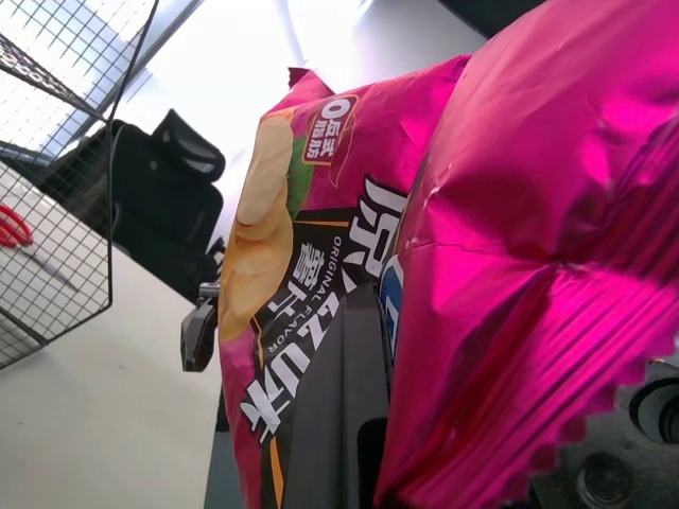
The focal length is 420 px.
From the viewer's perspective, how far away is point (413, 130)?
108mm

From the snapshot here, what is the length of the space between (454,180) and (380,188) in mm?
47

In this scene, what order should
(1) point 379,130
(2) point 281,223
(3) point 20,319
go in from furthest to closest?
(3) point 20,319
(2) point 281,223
(1) point 379,130

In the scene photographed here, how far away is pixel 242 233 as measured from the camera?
0.160 m

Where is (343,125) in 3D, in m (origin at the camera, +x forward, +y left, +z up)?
(0.128, -0.001, 0.041)

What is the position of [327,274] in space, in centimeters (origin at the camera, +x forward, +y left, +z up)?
(12.2, 0.3, -0.5)

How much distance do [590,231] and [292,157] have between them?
10.7cm

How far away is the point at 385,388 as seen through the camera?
0.067m

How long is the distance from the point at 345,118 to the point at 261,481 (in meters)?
0.104

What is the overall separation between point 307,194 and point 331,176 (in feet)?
0.040

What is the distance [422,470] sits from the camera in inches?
2.40

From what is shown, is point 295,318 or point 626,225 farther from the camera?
point 295,318

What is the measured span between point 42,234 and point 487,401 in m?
0.688

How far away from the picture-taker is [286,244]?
14.0cm

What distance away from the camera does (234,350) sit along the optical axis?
0.141 m

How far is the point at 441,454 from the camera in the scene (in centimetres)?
6.1

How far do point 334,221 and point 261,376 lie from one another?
0.170 ft

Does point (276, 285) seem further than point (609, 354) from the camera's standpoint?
Yes

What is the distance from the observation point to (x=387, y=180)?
11.1cm

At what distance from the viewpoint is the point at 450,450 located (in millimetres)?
61

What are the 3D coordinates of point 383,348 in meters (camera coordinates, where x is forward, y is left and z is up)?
(0.073, -0.008, -0.016)

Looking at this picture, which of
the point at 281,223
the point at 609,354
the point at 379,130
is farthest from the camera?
the point at 281,223
